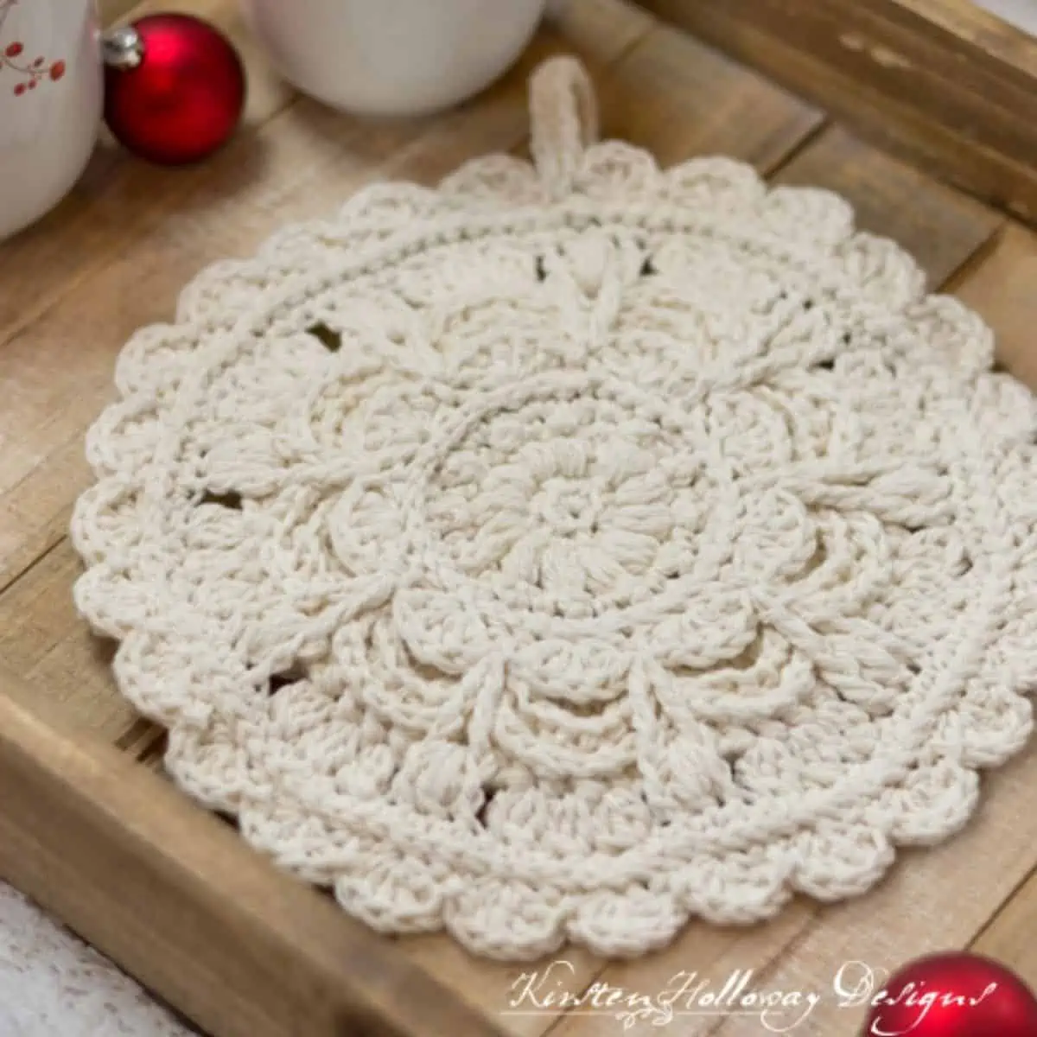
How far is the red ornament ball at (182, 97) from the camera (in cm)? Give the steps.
Edges: (173, 12), (173, 165)
Actual span ~ 3.9 cm
Span in pixels = 165 - 12 = 153 px
Focal length ~ 2780 px
Depth = focal length * actual span / span in pixels = 2780 * 3.9 / 153 = 70.9 cm
